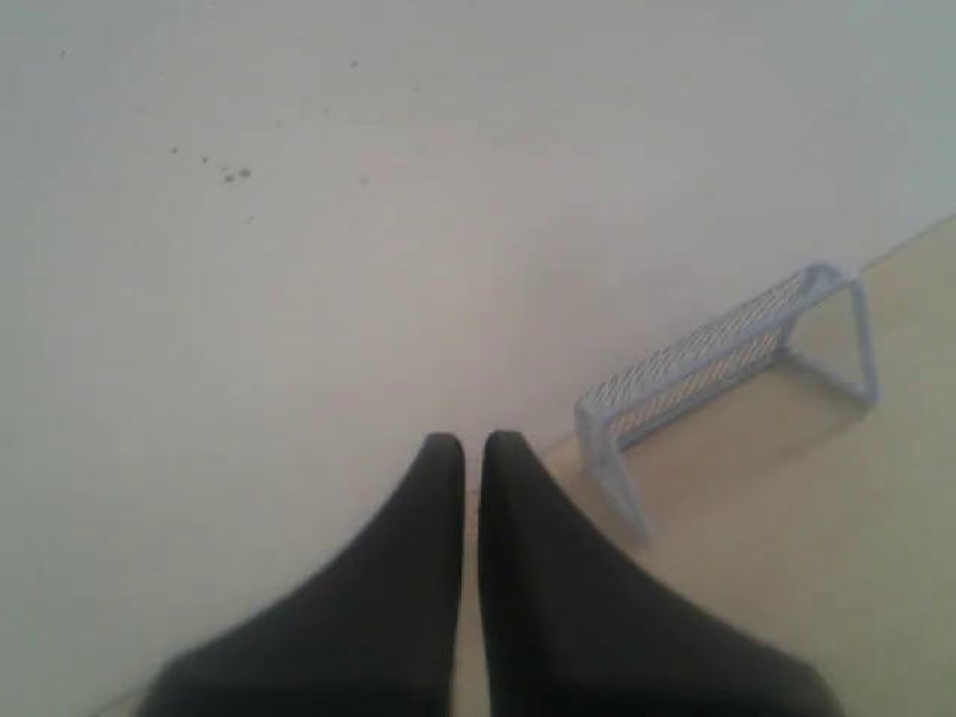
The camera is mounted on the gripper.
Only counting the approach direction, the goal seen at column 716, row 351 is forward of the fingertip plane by 0.331 m.
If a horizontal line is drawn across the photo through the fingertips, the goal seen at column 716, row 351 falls above it.
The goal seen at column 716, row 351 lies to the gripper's right.
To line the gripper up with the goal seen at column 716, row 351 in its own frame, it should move 0.151 m right and 0.108 m down.
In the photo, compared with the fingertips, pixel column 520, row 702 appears lower.
